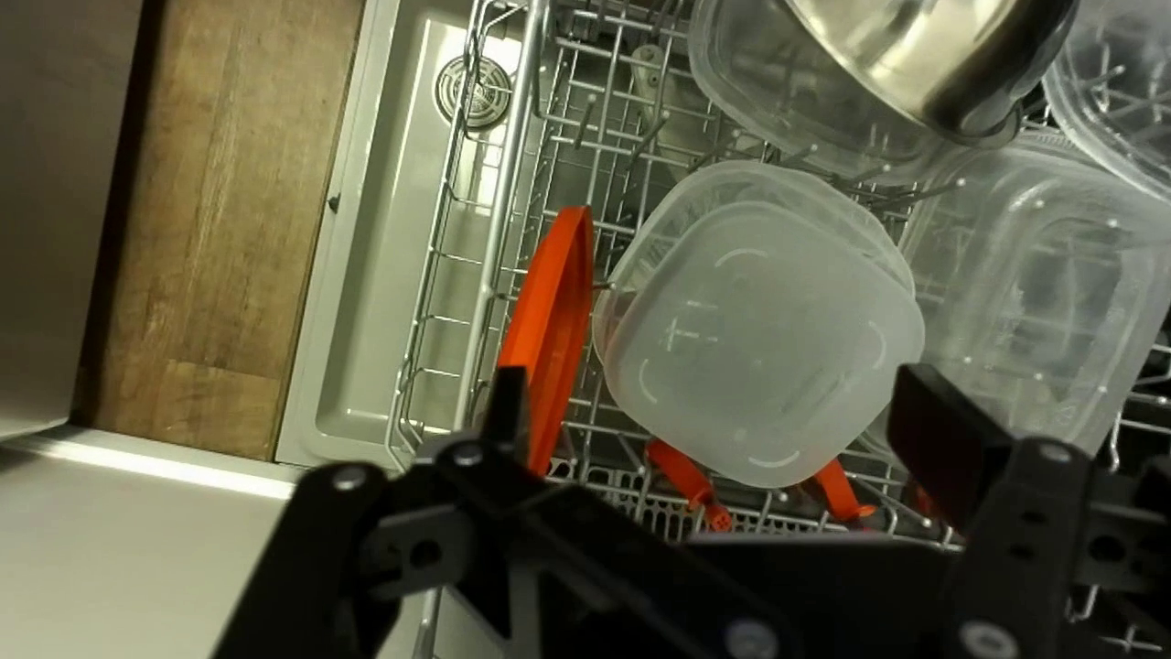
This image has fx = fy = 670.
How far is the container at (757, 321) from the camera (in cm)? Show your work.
Actual size: about 16.6 cm
Opposite edges: (675, 446), (844, 196)
Size in the image = sqrt((844 - 675)^2 + (446 - 196)^2) = 302 px
Distance from the camera = focal length * actual size / size in the image = 670 * 16.6 / 302 = 36.8 cm
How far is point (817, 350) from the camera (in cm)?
33.9
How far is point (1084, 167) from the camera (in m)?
0.372
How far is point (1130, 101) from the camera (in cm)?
39.1
